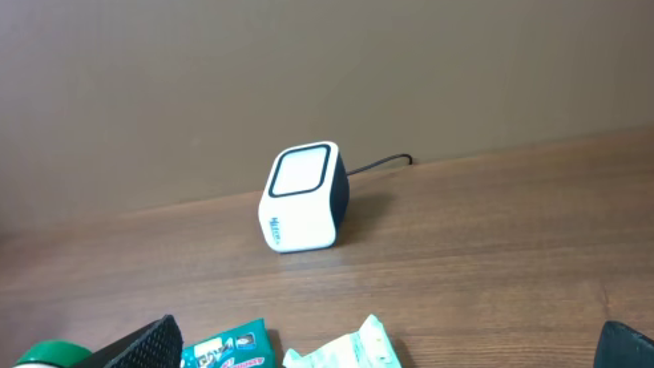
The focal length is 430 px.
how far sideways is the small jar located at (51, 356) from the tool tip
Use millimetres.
Left 268 millimetres
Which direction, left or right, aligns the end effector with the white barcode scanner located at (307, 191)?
Left
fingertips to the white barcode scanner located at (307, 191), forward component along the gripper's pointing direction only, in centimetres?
37.0 centimetres
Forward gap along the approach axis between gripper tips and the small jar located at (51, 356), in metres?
0.177 metres
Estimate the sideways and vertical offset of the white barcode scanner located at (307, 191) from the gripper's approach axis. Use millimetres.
Left 94 millimetres, then down 142 millimetres
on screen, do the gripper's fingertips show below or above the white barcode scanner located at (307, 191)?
Below
